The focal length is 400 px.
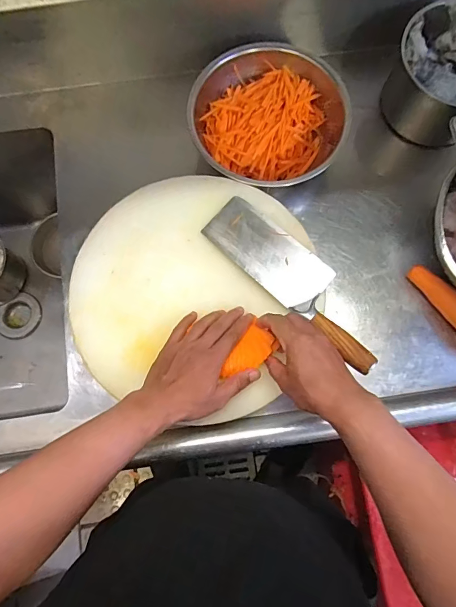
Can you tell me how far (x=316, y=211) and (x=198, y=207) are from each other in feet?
0.699

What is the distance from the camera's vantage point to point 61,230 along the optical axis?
70.8 cm

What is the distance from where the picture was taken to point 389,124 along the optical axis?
706 mm

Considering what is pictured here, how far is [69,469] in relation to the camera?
0.383m

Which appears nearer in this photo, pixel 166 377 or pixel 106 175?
pixel 166 377

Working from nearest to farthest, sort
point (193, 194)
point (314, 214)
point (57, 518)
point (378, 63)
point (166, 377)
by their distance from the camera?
point (57, 518), point (166, 377), point (193, 194), point (314, 214), point (378, 63)

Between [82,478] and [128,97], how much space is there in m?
0.632

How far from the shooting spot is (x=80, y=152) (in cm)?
70.7

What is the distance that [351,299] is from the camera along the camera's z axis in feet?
2.132

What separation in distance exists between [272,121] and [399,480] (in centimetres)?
53.8

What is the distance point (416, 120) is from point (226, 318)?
479 mm

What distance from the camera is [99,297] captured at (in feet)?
1.860

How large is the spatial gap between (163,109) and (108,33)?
0.141 metres

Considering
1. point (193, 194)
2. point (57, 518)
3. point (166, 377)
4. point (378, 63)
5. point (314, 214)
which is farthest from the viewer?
point (378, 63)

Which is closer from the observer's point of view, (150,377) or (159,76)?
(150,377)

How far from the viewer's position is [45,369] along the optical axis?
966mm

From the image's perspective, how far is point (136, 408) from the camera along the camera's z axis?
463mm

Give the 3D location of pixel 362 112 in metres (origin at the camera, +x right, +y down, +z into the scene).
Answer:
(0.259, -0.368, 0.775)

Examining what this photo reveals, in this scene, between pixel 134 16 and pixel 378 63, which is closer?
pixel 134 16

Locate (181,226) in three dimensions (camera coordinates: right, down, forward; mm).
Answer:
(-69, -113, 593)

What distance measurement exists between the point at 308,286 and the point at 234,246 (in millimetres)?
121

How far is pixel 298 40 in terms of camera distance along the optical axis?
745 millimetres

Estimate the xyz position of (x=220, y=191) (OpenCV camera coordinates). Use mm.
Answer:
(-12, -169, 608)
